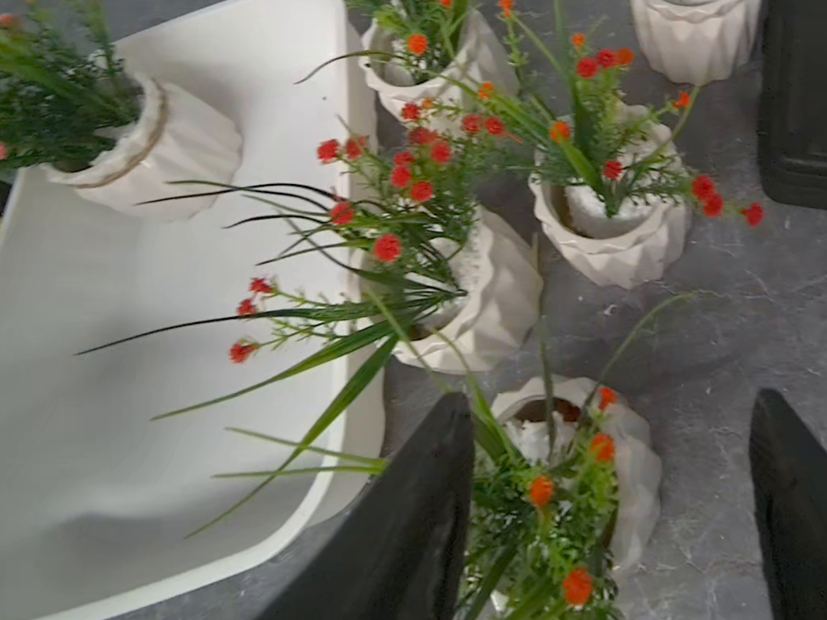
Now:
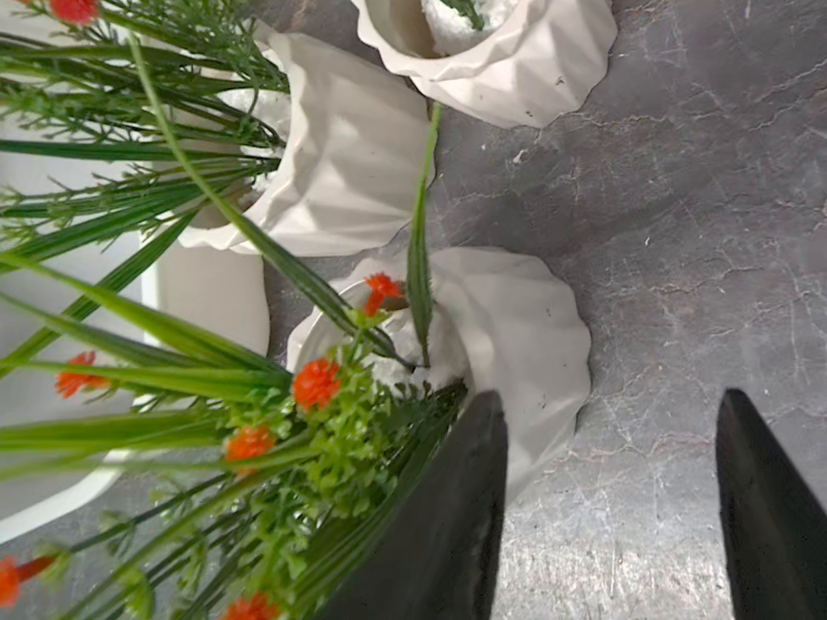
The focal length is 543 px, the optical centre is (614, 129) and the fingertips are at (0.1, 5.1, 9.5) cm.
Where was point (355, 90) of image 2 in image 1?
[513, 248]
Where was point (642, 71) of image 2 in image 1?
[708, 256]
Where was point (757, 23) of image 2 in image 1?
[794, 233]
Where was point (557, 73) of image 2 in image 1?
[662, 255]
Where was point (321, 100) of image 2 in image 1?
[497, 254]
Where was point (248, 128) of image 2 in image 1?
[442, 268]
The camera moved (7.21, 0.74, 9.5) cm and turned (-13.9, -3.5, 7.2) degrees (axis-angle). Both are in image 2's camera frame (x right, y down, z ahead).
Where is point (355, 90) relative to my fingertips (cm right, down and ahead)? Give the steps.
Match in image 1: (513, 248)
Lens distortion: small
Corrected for the turn = (513, 248) rotated by (13.9, 3.5, -7.2) degrees = (556, 123)
Parallax in x = 556 - 355 = 201 px
Pixels from centre = 556 - 614 = -58 px
Depth = (focal length * move right - pixels from centre * move ahead) / parallax = (543 * 7.21 - (-58) * 9.5) / 201 = (3915.03 - (-551)) / 201 = 4466.03 / 201 = 22.2 cm
Right of the camera = (x - centre x) * depth / focal length = (355 - 614) * 22.2 / 543 = -10.6 cm
Down from the camera = (y - centre y) * depth / focal length = (90 - 129) * 22.2 / 543 = -1.6 cm
From the fingertips = (right, down, depth) - fingertips = (-10.6, -1.6, 22.2) - (0.1, 5.1, 9.5) = (-10.7, -6.7, 12.7) cm
If I closed now, would that point be between the fingertips? no
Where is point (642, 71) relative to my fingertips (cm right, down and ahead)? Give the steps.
Match in image 1: (708, 256)
Lens distortion: small
Corrected for the turn = (708, 256) rotated by (13.9, 3.5, -7.2) degrees = (747, 108)
Parallax in x = 747 - 642 = 105 px
Pixels from centre = 747 - 614 = 133 px
Depth = (focal length * move right - pixels from centre * move ahead) / parallax = (543 * 7.21 - 133 * 9.5) / 105 = (3915.03 - 1263.5) / 105 = 2651.53 / 105 = 25.3 cm
Right of the camera ≈ 1.3 cm
Down from the camera ≈ -2.5 cm
From the fingertips = (right, down, depth) - fingertips = (1.3, -2.5, 25.3) - (0.1, 5.1, 9.5) = (1.2, -7.6, 15.8) cm
If I closed now, would that point be between the fingertips? no
